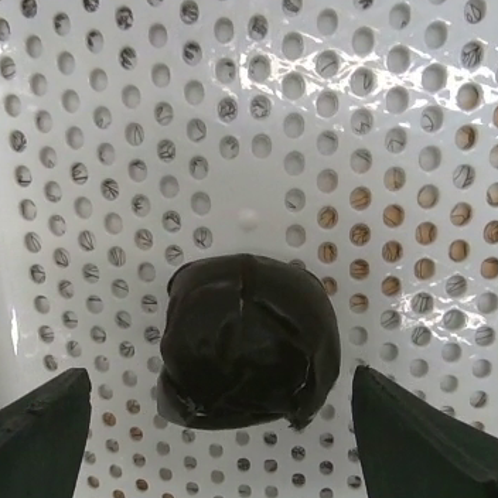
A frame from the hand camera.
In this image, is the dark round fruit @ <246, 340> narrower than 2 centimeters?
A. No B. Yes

A.

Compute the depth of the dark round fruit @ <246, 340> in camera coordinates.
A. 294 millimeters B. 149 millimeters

B.

